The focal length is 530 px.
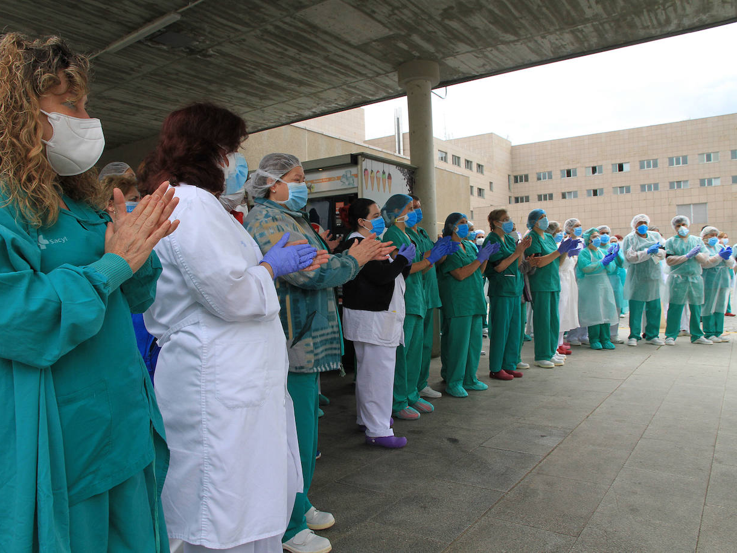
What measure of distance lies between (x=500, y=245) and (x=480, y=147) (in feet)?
172

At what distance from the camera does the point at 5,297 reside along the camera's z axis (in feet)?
3.63

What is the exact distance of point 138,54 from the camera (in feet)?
24.3

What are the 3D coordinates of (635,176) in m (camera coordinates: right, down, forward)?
(24.52, -9.18, 49.34)

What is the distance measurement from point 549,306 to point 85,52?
7112 mm

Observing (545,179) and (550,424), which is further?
(545,179)

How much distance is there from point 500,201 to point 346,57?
51686mm

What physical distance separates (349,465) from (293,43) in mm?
5677

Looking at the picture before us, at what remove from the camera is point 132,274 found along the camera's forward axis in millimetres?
1358

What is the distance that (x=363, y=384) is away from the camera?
156 inches

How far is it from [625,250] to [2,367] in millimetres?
9074

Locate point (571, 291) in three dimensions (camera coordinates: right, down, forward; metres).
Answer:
(3.03, 0.22, 7.99)

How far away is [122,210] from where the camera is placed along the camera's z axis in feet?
4.66

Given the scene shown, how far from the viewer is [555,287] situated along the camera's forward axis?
6.97 metres

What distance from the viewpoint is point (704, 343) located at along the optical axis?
8664 mm

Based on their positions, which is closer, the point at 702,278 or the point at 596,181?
the point at 702,278

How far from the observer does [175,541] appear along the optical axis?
1997mm

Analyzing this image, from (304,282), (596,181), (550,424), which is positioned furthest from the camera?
(596,181)

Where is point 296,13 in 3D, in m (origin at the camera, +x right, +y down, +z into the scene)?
(-0.85, -3.08, 6.26)

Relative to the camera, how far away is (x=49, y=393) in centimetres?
120

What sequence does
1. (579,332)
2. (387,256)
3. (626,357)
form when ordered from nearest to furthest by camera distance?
(387,256) < (626,357) < (579,332)

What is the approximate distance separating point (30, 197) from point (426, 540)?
89.2 inches

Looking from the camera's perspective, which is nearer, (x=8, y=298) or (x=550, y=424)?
(x=8, y=298)
